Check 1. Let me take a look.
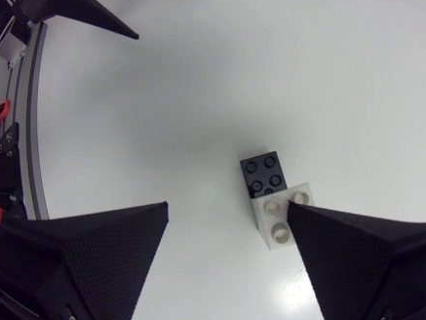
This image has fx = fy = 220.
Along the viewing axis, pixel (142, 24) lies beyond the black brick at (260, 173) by 7.7 centimetres.
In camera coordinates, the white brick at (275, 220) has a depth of 11.3 centimetres.
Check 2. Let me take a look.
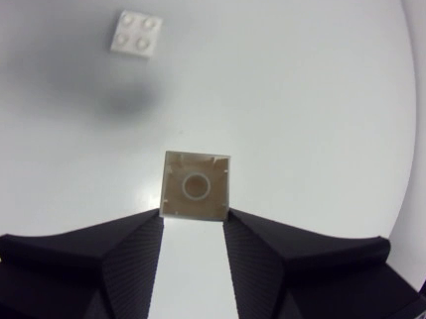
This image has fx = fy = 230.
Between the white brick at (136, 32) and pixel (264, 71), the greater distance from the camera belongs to pixel (264, 71).
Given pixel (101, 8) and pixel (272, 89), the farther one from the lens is pixel (272, 89).
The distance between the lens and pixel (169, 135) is 18.6 centimetres.
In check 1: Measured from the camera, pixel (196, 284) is 18.9 centimetres away.
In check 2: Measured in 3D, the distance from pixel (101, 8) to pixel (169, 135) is 12.4 centimetres.
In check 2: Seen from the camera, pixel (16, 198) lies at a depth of 14.5 centimetres.
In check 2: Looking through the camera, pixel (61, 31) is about 12.8 centimetres away.
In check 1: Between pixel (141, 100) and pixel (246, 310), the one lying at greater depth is pixel (141, 100).
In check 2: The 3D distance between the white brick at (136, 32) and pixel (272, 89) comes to 13.7 centimetres.
